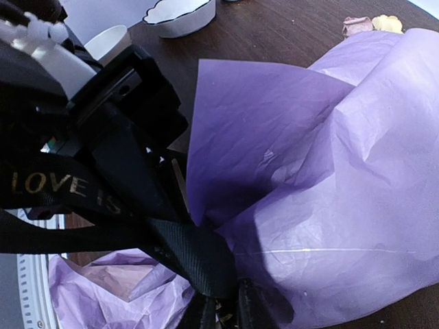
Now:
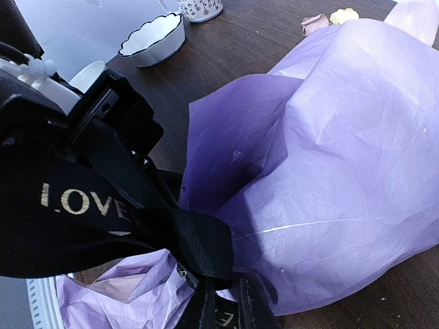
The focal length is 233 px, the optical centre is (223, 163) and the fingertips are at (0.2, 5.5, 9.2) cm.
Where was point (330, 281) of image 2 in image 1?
[348, 307]
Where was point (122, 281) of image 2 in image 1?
[122, 272]
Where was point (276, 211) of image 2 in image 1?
[311, 230]
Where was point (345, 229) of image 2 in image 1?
[378, 259]
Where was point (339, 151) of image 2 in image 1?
[386, 173]
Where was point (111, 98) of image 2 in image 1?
[132, 80]
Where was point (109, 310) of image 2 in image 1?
[102, 297]
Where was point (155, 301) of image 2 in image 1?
[155, 297]
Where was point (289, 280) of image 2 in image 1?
[309, 303]
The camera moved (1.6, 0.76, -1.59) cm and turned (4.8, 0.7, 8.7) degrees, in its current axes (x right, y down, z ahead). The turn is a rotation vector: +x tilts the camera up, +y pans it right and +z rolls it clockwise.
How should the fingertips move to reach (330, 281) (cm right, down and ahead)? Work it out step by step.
In image 1: (348, 307)
Lens distortion: too large to triangulate
Depth by eye ≈ 9.3 cm
Right of the camera ≈ 5.1 cm
Down from the camera ≈ 5.7 cm
From the fingertips = (right, down, depth) - fingertips = (5.1, 5.7, 9.3) - (0.2, 5.5, 9.2) = (4.9, 0.2, 0.1) cm
Would the fingertips close on that exact spot? maybe
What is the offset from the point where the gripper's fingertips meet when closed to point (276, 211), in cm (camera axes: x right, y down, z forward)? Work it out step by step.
In image 1: (311, 230)
Lens distortion: too large to triangulate
Depth by eye ≈ 10.3 cm
Right of the camera = (x - centre x) · depth / focal length = (276 - 223) · 10.3 / 233 = 2.3 cm
Down from the camera = (y - centre y) · depth / focal length = (211 - 163) · 10.3 / 233 = 2.1 cm
From the fingertips = (right, down, depth) - fingertips = (2.3, 2.1, 10.3) - (0.2, 5.5, 9.2) = (2.1, -3.4, 1.1) cm
Would the fingertips close on that exact spot? no
